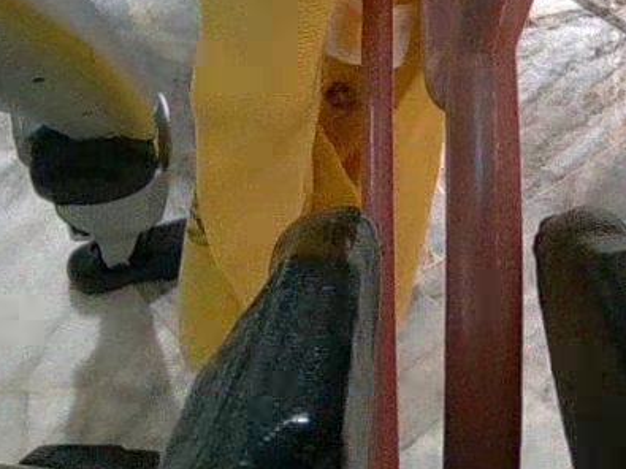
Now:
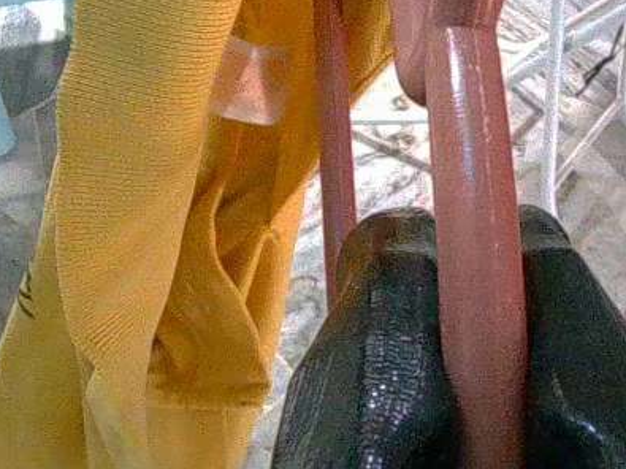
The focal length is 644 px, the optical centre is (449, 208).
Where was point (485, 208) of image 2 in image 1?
moved
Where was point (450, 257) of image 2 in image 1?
moved
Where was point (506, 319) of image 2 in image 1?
moved
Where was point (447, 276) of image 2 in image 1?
moved
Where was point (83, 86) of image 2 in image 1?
moved
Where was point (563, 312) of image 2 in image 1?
on the gripper
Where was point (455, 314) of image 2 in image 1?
moved
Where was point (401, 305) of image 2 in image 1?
on the gripper
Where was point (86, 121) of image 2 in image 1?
moved
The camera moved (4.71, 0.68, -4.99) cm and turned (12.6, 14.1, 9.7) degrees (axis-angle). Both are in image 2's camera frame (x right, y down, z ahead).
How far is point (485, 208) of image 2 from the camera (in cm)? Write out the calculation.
Same point in image 1: it moved, so can't triangulate
Estimated depth ≈ 6.5 cm
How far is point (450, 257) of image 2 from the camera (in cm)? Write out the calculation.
Same point in image 1: it moved, so can't triangulate
Estimated depth ≈ 6.5 cm
